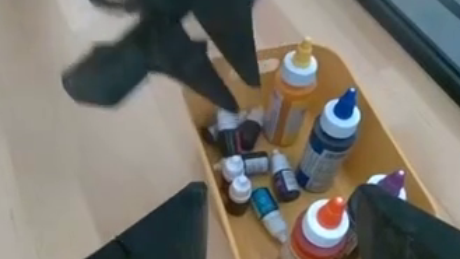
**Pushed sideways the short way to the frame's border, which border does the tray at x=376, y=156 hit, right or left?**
right

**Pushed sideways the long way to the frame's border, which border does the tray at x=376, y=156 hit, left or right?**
left

